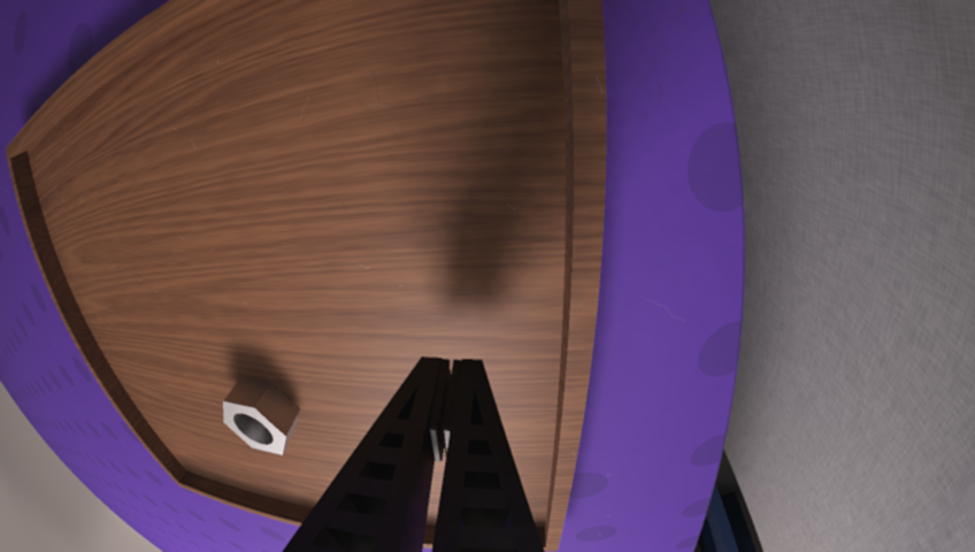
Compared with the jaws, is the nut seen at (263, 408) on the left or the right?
left
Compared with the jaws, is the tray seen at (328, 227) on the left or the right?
left
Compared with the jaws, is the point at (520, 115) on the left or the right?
right
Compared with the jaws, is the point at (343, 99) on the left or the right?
left
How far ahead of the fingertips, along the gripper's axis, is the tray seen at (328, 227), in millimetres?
16 millimetres
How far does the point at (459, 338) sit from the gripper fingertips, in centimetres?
1.5 centimetres
